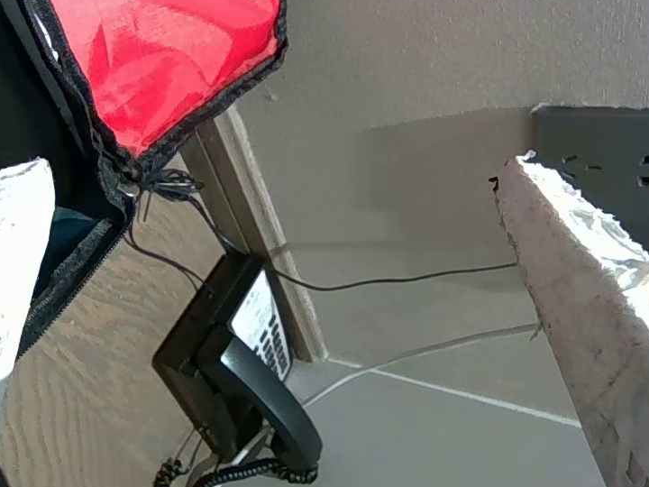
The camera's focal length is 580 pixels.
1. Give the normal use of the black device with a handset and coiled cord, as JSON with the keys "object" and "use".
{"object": "desk phone", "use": "making and receiving voice calls"}
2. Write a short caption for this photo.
Black desk phone beside a red-panelled bag
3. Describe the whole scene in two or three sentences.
A black corded desk phone sits on a wood-look surface beside a plain greyish wall, with a dark cable and a pale cable running off to the right. A bag or case with a bright red panel and black edging fills the upper left. Pale, rough-edged pieces, probably parts of the gripper, show at the left and right edges.
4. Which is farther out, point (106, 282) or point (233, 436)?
Point (233, 436)
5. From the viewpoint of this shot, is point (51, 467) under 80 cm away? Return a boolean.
True
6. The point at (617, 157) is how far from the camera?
About 43.3 cm
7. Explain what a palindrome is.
A palindrome is a word or phrase that reads the same forwards and backwards, such as "level".
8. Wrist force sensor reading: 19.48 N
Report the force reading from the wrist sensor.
19.48 N
